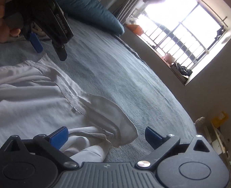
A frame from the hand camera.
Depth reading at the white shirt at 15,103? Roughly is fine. 7 inches
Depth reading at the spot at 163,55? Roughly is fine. 88 inches
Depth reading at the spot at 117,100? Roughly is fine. 17 inches
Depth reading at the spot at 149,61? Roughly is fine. 74 inches
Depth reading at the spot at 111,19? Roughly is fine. 42 inches
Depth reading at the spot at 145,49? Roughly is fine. 73 inches
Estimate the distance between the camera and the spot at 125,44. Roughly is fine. 48 inches
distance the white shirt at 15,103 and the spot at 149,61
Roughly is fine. 76 inches
